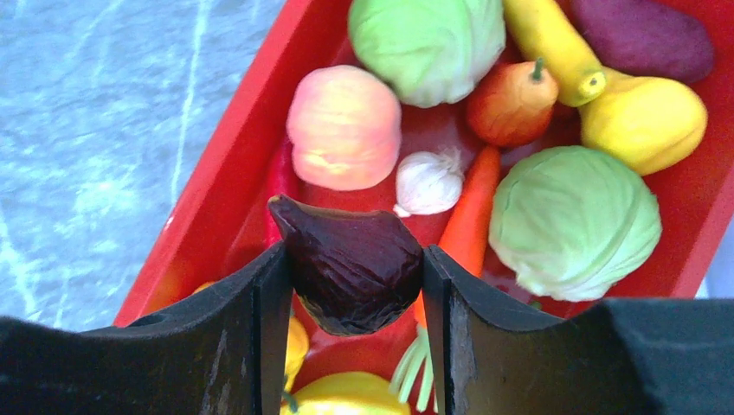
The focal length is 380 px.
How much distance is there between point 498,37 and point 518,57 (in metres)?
0.062

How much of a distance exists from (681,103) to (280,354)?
0.869 ft

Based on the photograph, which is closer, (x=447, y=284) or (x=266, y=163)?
(x=447, y=284)

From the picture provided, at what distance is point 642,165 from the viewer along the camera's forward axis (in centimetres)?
24.3

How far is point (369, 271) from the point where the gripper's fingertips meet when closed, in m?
0.028

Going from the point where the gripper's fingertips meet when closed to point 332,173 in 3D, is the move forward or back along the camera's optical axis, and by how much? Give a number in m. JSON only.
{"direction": "forward", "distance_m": 0.087}

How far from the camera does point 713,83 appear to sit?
26.0cm

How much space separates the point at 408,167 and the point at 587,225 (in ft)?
0.366

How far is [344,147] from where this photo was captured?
223 mm

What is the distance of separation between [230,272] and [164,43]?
0.193 m

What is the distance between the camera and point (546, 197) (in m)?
0.217

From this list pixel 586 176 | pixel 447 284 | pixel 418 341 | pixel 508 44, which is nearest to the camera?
pixel 447 284

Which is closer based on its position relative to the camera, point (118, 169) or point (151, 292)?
point (151, 292)

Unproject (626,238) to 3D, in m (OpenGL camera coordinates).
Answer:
(0.141, -0.018, -0.207)

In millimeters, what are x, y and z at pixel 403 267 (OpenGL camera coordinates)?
(10, -21, -127)

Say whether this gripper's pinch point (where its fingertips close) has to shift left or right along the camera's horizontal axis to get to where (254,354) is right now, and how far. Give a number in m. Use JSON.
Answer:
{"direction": "left", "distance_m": 0.024}

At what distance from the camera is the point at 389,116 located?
22.6cm

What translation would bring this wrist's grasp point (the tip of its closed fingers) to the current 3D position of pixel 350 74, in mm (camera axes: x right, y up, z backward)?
(-8, 97, -75)

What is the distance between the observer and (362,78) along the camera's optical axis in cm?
22.4

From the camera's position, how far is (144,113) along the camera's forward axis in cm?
30.0

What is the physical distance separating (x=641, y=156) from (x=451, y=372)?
22.4 cm

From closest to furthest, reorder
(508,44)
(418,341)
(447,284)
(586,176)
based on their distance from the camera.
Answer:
(447,284) < (586,176) < (418,341) < (508,44)

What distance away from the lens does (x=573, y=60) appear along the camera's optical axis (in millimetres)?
241

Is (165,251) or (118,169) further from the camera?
(118,169)

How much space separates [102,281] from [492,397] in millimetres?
331

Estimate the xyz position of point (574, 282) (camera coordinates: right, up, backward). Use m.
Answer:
(0.116, -0.044, -0.216)

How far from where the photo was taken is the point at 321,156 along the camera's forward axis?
0.229 meters
